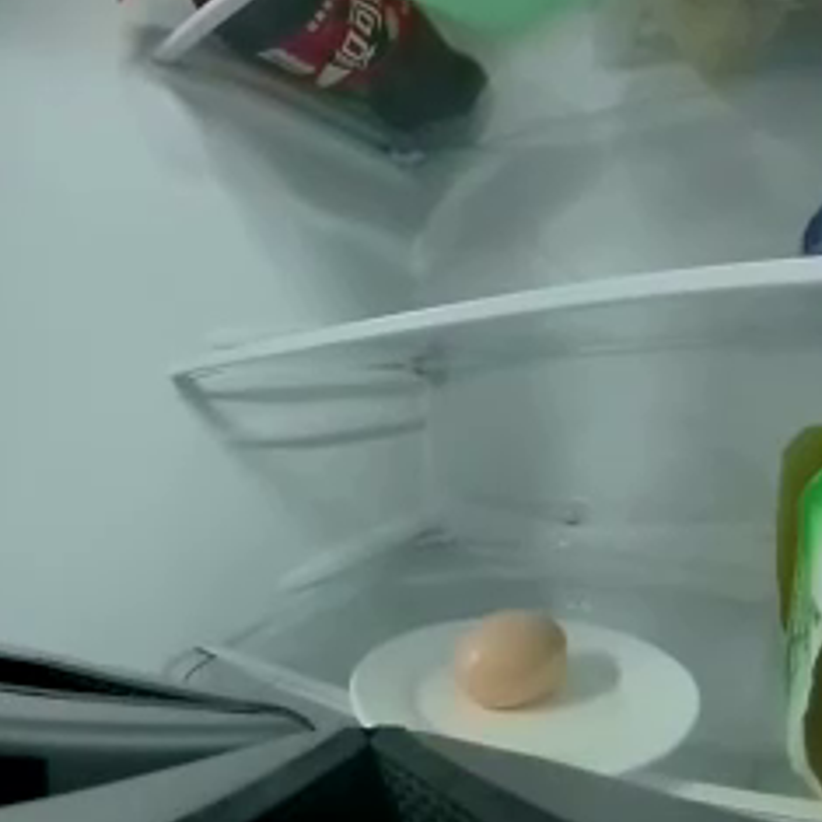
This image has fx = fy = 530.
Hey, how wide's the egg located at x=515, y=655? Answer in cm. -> roughly 4.7 centimeters
